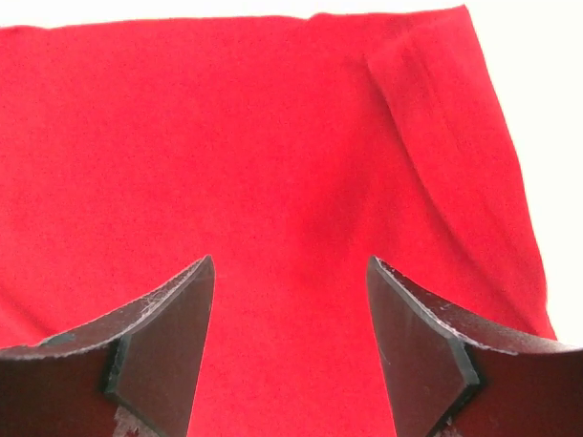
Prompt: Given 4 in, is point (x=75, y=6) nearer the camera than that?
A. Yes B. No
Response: B

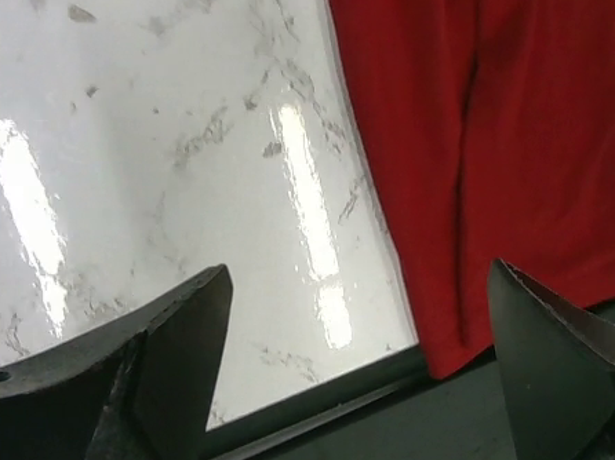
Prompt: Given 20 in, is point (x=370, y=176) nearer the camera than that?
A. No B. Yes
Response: B

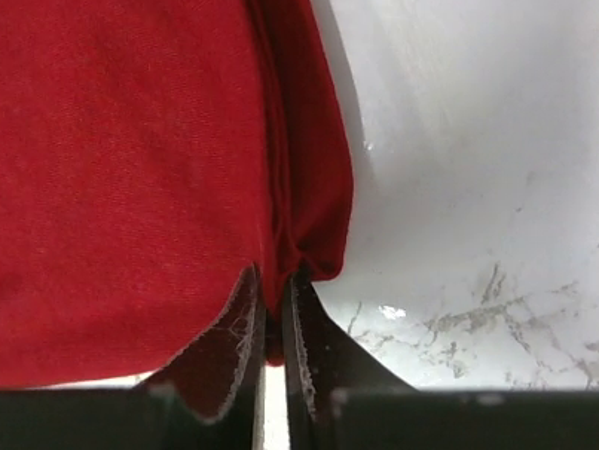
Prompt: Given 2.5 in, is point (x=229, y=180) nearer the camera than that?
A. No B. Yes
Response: A

